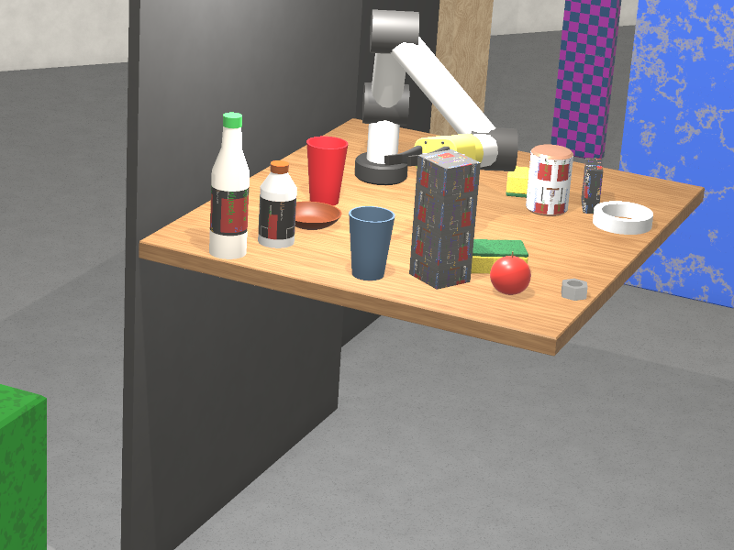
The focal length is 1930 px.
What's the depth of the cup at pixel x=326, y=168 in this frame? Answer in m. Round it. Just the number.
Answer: 3.3
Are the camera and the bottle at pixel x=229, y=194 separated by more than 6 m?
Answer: No.
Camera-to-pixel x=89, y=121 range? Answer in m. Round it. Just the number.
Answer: 5.8
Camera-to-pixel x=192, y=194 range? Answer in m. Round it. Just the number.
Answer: 3.3
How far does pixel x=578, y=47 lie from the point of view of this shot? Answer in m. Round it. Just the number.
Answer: 5.7
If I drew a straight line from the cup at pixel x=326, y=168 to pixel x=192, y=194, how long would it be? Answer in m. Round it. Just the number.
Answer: 0.2
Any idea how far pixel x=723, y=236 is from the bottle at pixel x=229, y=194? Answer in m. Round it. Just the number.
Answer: 2.0
